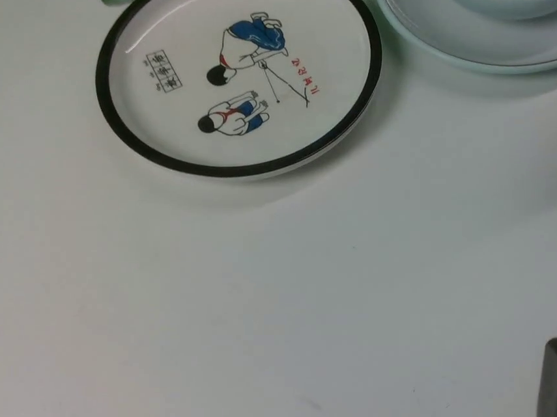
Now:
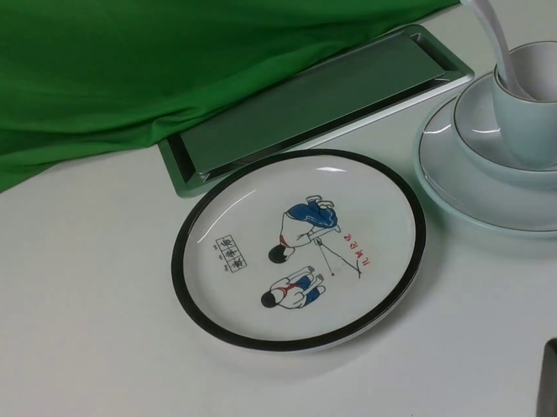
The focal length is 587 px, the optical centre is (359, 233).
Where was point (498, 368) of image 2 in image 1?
[446, 204]
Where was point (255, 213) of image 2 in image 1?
[191, 27]
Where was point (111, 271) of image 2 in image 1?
[26, 84]
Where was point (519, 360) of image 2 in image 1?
[468, 197]
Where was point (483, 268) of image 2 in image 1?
[440, 103]
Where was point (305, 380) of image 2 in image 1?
[246, 209]
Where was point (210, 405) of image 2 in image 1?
[143, 230]
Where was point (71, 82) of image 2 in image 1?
out of view
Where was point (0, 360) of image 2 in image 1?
out of view
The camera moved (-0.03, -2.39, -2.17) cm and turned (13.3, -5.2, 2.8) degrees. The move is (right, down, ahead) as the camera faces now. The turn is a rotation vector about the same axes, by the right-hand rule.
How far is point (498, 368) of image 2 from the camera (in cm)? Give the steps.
Same point in image 1: (446, 204)
Lens distortion: small
Corrected for the turn = (446, 204) rotated by (-13.3, 5.2, -2.8) degrees = (505, 337)
Disparity in y = 337 − 368 = -31 px
Pixels from centre = 337 − 233 = 104 px
Depth = (focal length × move down − pixels from centre × move ahead) / disparity = (587 × (-2.39) − 104 × (-2.17)) / (-31) = (-1402.93 − (-225.68)) / (-31) = -1177.25 / (-31) = 38.0 cm
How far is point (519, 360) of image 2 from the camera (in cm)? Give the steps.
Same point in image 1: (468, 197)
Lens distortion: small
Corrected for the turn = (468, 197) rotated by (-13.3, 5.2, -2.8) degrees = (528, 328)
Disparity in y = 328 − 360 = -32 px
Pixels from centre = 328 − 233 = 95 px
Depth = (focal length × move down − pixels from centre × move ahead) / disparity = (587 × (-2.39) − 95 × (-2.17)) / (-32) = (-1402.93 − (-206.15)) / (-32) = -1196.78 / (-32) = 37.4 cm
